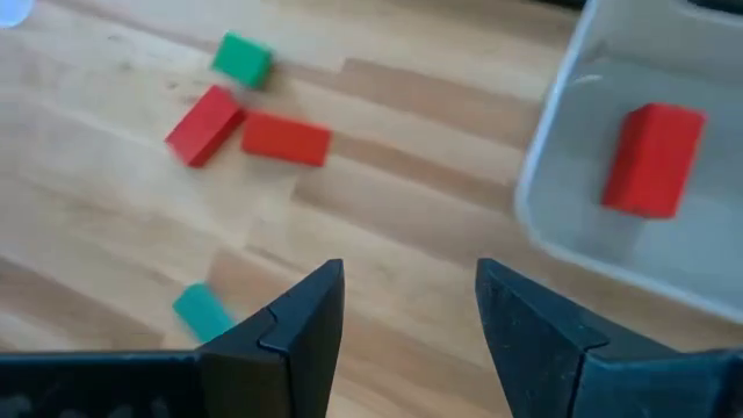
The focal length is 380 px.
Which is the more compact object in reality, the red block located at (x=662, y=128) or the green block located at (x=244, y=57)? The green block.
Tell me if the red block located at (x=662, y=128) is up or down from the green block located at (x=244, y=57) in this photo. Down.
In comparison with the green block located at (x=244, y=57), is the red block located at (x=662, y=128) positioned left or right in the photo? Right.
